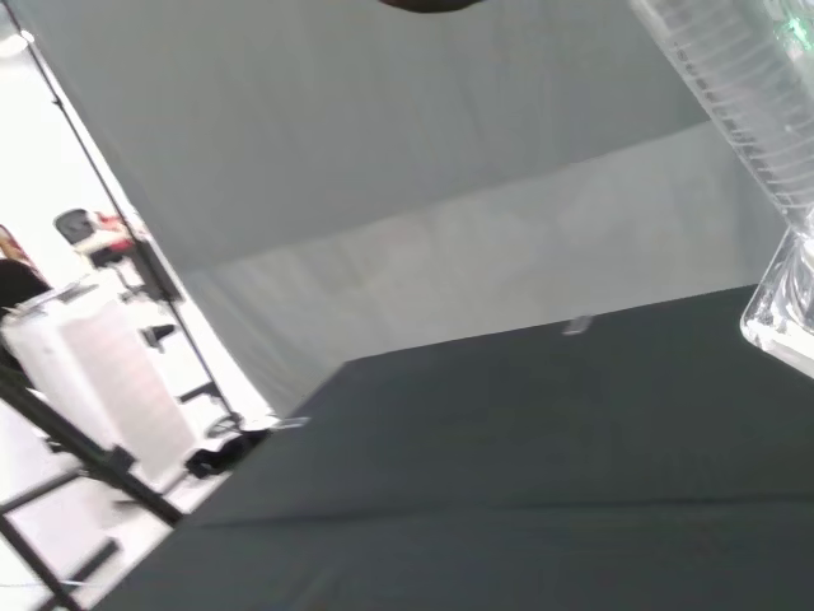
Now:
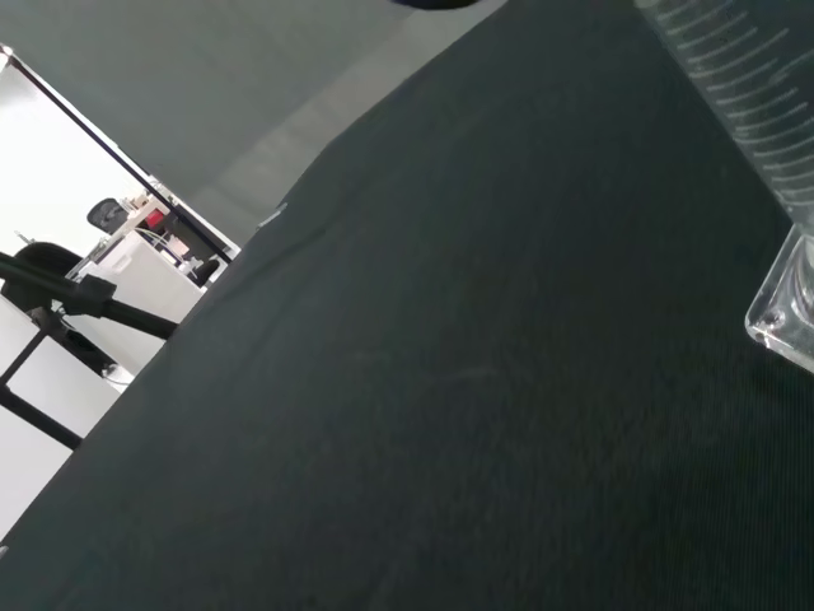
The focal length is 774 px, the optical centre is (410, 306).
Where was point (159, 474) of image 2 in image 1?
out of view
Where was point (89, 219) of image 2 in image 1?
[56, 224]
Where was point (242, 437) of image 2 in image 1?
out of view
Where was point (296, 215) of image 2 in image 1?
[317, 455]
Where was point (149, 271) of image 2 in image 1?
[108, 326]
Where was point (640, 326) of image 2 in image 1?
out of view
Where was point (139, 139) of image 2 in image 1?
[149, 208]
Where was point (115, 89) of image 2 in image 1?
[145, 160]
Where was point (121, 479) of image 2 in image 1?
out of view
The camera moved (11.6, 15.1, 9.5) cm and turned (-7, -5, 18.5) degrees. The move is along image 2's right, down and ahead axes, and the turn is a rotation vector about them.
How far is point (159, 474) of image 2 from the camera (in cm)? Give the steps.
Match in image 1: out of view, so can't triangulate
Depth ≈ 41.3 cm
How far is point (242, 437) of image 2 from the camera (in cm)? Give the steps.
Match in image 1: out of view, so can't triangulate
Depth ≈ 36.1 cm
